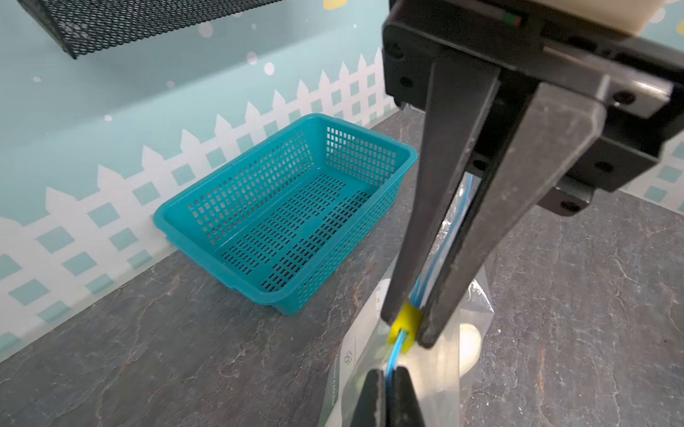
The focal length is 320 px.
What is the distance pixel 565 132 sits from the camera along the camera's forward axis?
78 millimetres

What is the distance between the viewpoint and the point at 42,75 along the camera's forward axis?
0.430m

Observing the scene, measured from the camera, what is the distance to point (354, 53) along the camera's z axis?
73.8cm

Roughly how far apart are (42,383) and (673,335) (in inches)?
32.34

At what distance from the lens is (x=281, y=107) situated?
2.197ft

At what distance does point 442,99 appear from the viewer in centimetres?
9.1

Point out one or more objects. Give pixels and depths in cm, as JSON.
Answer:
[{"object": "yellow slider", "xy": [404, 323], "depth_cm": 10.3}, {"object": "zipper", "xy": [394, 351], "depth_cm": 9.9}, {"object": "teal basket", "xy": [351, 153], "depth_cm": 64.2}]

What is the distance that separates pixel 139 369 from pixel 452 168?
507 millimetres

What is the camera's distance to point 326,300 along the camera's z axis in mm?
486

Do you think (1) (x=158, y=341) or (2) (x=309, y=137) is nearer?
(1) (x=158, y=341)

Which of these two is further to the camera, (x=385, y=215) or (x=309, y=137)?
(x=309, y=137)

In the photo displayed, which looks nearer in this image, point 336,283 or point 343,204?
point 336,283

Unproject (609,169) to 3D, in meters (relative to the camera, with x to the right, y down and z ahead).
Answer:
(0.098, -0.015, 0.104)

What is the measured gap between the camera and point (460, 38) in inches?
3.54

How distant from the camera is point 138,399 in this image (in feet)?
1.407

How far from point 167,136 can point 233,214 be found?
15.2cm

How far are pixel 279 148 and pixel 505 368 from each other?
19.88 inches

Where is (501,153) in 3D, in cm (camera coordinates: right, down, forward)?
(4.6, -1.6, 8.6)
